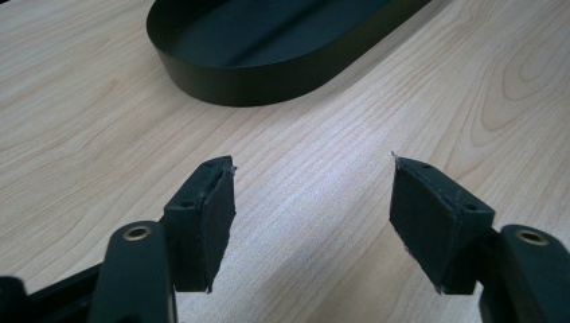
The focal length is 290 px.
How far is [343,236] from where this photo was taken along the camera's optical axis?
5.40 inches

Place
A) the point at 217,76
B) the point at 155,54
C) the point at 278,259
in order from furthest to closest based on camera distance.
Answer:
the point at 155,54 → the point at 217,76 → the point at 278,259

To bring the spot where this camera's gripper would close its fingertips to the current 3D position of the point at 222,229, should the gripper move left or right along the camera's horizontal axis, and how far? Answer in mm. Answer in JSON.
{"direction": "left", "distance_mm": 29}

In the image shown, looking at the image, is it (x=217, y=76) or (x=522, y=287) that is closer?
(x=522, y=287)

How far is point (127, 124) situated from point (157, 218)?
0.08 metres

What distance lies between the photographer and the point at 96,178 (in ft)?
0.56

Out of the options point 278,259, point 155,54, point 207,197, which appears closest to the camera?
point 207,197

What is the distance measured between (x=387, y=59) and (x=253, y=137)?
0.11 m

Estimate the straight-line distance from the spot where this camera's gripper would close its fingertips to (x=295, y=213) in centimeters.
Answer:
3.7

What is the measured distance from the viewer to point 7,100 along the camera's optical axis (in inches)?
8.65

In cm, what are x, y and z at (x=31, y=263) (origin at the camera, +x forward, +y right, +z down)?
(14.4, -12.6, 5.0)

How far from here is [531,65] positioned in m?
0.19

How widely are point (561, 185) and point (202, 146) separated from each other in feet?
0.62

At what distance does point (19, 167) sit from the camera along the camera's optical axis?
18.0cm

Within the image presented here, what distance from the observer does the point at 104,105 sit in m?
0.21

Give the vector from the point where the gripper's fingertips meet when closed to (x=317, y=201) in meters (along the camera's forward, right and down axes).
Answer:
(0.035, 0.007, 0.013)

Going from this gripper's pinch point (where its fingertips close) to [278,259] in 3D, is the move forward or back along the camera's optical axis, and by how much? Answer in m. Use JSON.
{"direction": "forward", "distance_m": 0.020}

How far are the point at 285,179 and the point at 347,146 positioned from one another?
1.60 inches

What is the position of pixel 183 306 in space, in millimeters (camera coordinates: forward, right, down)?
(126, -44, 63)

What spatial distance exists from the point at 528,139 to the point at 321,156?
0.367ft

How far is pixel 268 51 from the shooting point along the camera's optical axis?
21.6 centimetres

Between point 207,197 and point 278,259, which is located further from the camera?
point 278,259

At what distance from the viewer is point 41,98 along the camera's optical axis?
0.22 m

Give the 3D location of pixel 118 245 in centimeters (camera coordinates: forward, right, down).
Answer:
(6.4, -3.7, 1.8)

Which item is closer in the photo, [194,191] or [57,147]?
[194,191]

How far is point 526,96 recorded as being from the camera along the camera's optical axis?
0.569 feet

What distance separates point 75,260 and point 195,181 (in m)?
0.10
